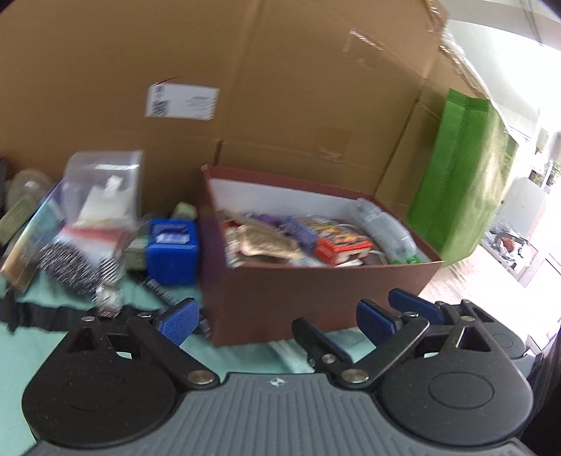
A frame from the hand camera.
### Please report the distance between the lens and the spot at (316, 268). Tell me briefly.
The depth is 19.5 centimetres.

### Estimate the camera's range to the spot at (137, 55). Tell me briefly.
It's roughly 19.8 centimetres from the lens.

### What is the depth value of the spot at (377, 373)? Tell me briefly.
It's about 6.0 centimetres away.

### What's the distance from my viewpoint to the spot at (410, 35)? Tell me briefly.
It's about 28.7 centimetres away.

